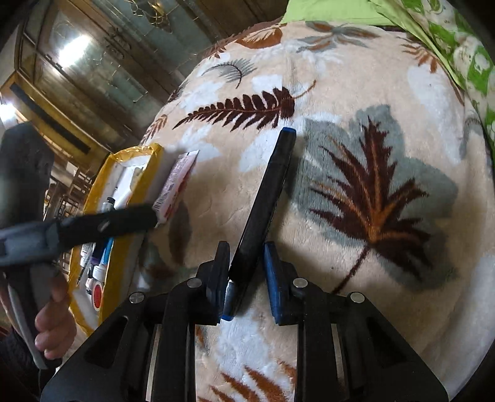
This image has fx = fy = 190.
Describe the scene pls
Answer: A black gripper reaches toward a slim dark pen-like object on a leaf-patterned blanket, with a yellow container of small items to the left and a hand at the left edge.
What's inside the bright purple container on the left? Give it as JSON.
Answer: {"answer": "The container on the left is yellow, not purple; it holds pens and other small items."}
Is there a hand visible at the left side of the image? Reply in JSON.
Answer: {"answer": "yes"}
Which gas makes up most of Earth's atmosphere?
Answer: Nitrogen
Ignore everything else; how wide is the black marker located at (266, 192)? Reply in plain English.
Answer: Somewhere near 0.6 inches.
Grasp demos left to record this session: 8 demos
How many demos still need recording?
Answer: 8 demos
